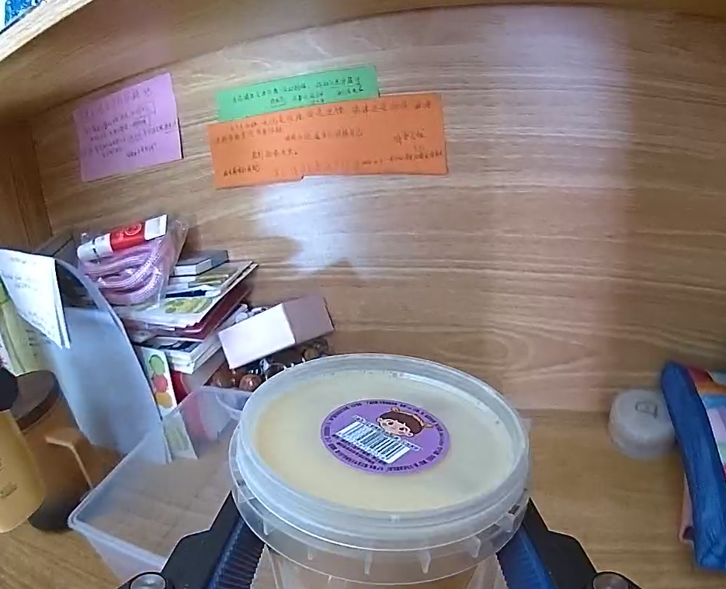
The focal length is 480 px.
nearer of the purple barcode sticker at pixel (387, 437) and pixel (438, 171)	purple barcode sticker at pixel (387, 437)
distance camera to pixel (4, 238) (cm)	43.5
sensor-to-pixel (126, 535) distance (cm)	27.2
